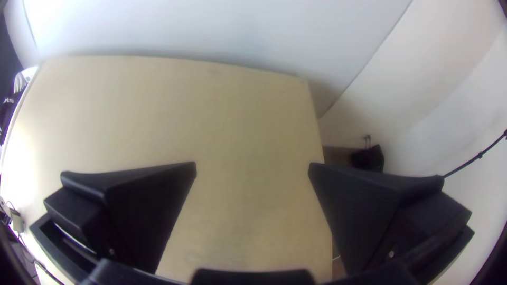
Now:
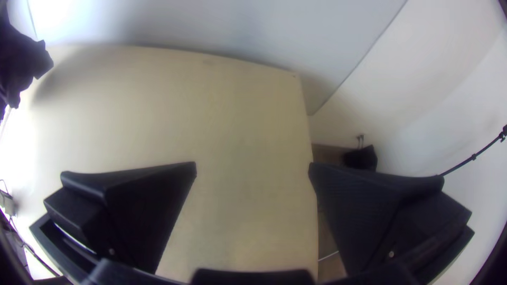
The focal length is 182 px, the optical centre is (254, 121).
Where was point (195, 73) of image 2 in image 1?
[200, 84]
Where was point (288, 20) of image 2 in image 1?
[293, 25]
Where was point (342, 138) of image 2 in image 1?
[348, 140]
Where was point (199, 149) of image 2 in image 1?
[209, 164]
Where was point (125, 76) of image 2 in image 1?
[128, 89]
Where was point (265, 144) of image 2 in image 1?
[277, 156]
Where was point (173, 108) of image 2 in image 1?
[180, 122]
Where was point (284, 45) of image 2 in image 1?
[290, 50]
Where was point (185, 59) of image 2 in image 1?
[189, 69]
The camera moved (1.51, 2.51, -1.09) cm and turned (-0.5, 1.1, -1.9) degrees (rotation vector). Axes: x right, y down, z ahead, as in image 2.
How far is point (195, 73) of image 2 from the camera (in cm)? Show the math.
In image 1: (200, 84)
Lens distortion: small
Without the rotation = (200, 84) rotated by (0.5, -1.1, 1.9) degrees = (197, 80)
Shift in y = 80 − 73 = 7 px, too small to triangulate
Estimated depth ≈ 48.7 cm
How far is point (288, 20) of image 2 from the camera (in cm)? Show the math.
In image 1: (293, 25)
Lens distortion: too large to triangulate
Estimated depth ≈ 54.3 cm
